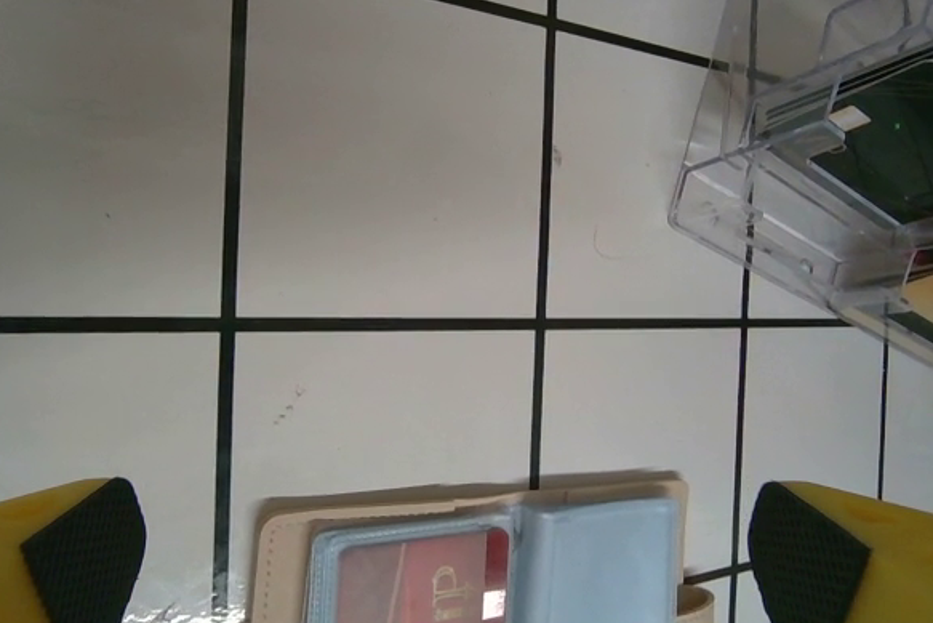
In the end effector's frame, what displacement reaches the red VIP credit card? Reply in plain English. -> From the current fingertip position, the red VIP credit card is reached by moving 0.7 centimeters to the left, 9.1 centimeters down and 5.3 centimeters forward.
